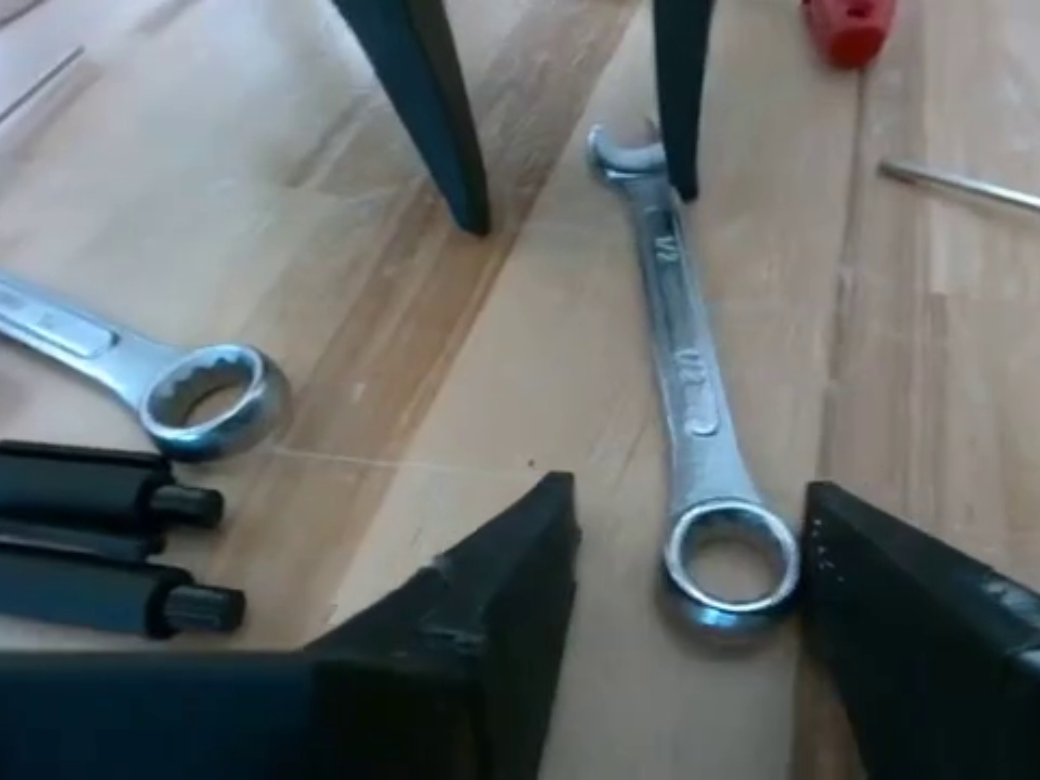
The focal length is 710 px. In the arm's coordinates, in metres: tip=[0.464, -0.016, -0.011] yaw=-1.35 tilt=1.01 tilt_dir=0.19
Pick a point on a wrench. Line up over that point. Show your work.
Wrench: pixel (161, 378)
Spot straight below the gripper: (693, 511)
Offset right in the picture: about -0.085 m
Offset up in the picture: about 0.017 m
Picture right, in the arm's axes = (cos(yaw), sin(yaw)) = (cos(-1.35), sin(-1.35)) = (0.219, -0.976)
Picture up, in the arm's axes = (-sin(yaw), cos(yaw)) = (0.976, 0.219)
Move = offset right * picture right + offset up * picture up = -0.085 * (0.219, -0.976) + 0.017 * (0.976, 0.219) = (-0.002, 0.087) m
New position = tip + move = (0.464, -0.016) + (-0.002, 0.087) = (0.462, 0.071) m
Distance to move = sqrt((-0.002)^2 + 0.087^2) = 0.087 m
Lined up before moving (within 0.02 m)? 0.087 >= 0.02, so no
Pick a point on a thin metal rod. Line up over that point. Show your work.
Thin metal rod: pixel (906, 172)
Spot straight below the gripper: (693, 511)
Offset right in the picture: about 0.054 m
Offset up in the picture: about 0.085 m
Picture right, in the arm's axes = (cos(yaw), sin(yaw)) = (cos(-1.35), sin(-1.35)) = (0.219, -0.976)
Picture up, in the arm's axes = (-sin(yaw), cos(yaw)) = (0.976, 0.219)
Move = offset right * picture right + offset up * picture up = 0.054 * (0.219, -0.976) + 0.085 * (0.976, 0.219) = (0.095, -0.034) m
New position = tip + move = (0.464, -0.016) + (0.095, -0.034) = (0.559, -0.050) m
Distance to move = sqrt(0.095^2 + (-0.034)^2) = 0.101 m
Lined up before moving (within 0.02 m)? 0.101 >= 0.02, so no
